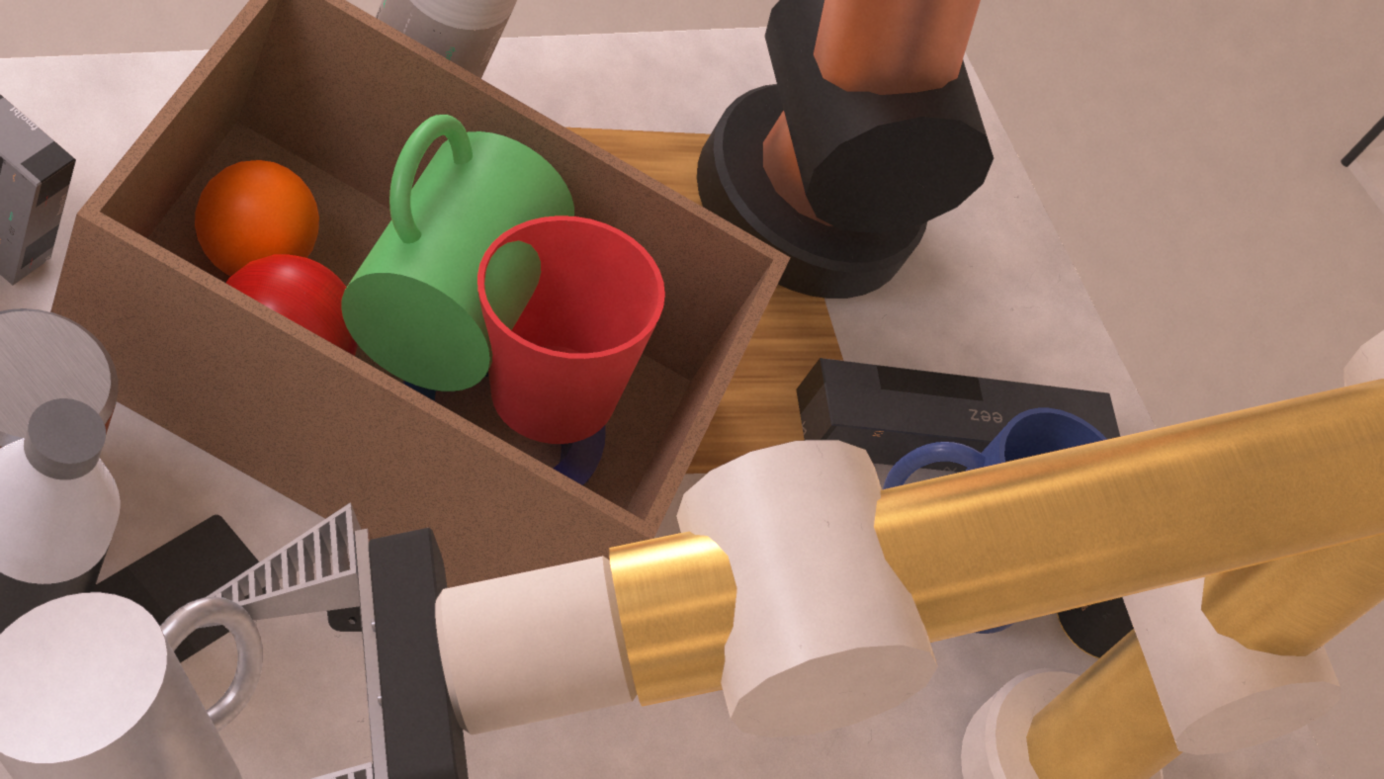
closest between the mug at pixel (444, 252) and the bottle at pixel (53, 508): bottle
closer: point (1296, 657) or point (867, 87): point (1296, 657)
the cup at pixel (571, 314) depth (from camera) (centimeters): 115.7
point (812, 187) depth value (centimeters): 125.3
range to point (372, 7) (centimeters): 238.6
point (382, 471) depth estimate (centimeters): 108.6
